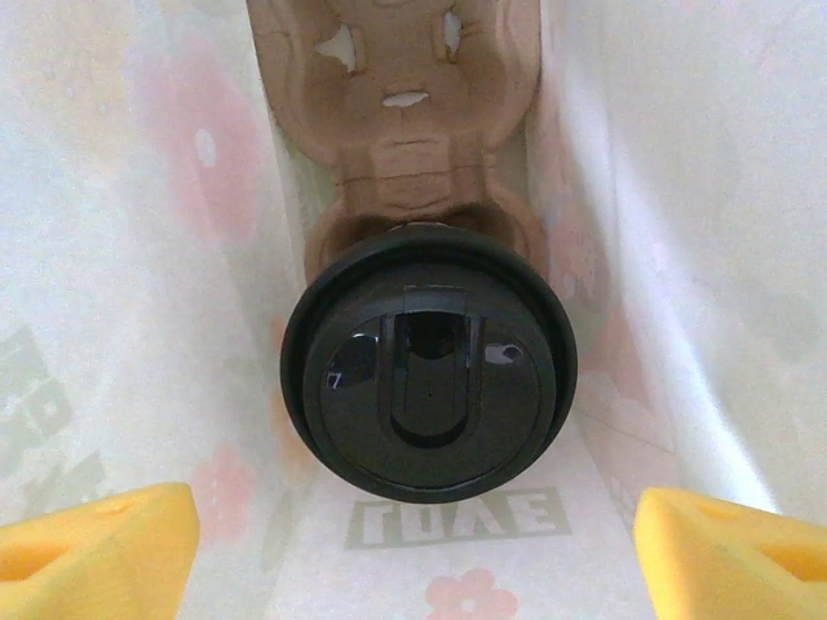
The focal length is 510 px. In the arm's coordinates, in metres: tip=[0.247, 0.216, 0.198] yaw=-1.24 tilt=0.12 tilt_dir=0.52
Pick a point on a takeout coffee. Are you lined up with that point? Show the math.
Takeout coffee: at (427, 377)
Where the gripper would land: (421, 391)
Offset right in the picture: about 0.002 m
Offset up in the picture: about 0.005 m
Picture right, in the arm's axes = (cos(yaw), sin(yaw)) = (cos(-1.24), sin(-1.24)) = (0.325, -0.946)
Picture up, in the arm's axes = (-sin(yaw), cos(yaw)) = (0.946, 0.325)
Move = offset right * picture right + offset up * picture up = 0.002 * (0.325, -0.946) + 0.005 * (0.946, 0.325) = (0.005, 0.000) m
New position = tip + move = (0.247, 0.216) + (0.005, 0.000) = (0.252, 0.216) m
Length of the move = sqrt(0.005^2 + 0.000^2) = 0.005 m
Lined up (within 0.02 m)? 0.005 < 0.02, so yes
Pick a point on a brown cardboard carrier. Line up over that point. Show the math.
Brown cardboard carrier: at (394, 123)
Where the gripper would land: (421, 391)
Offset right in the picture: about -0.013 m
Offset up in the picture: about 0.073 m
Picture right, in the arm's axes = (cos(yaw), sin(yaw)) = (cos(-1.24), sin(-1.24)) = (0.325, -0.946)
Picture up, in the arm's axes = (-sin(yaw), cos(yaw)) = (0.946, 0.325)
Move = offset right * picture right + offset up * picture up = -0.013 * (0.325, -0.946) + 0.073 * (0.946, 0.325) = (0.065, 0.036) m
New position = tip + move = (0.247, 0.216) + (0.065, 0.036) = (0.312, 0.252) m
Length of the move = sqrt(0.065^2 + 0.036^2) = 0.074 m
Lined up before the move (within 0.02 m)? 0.074 >= 0.02, so no
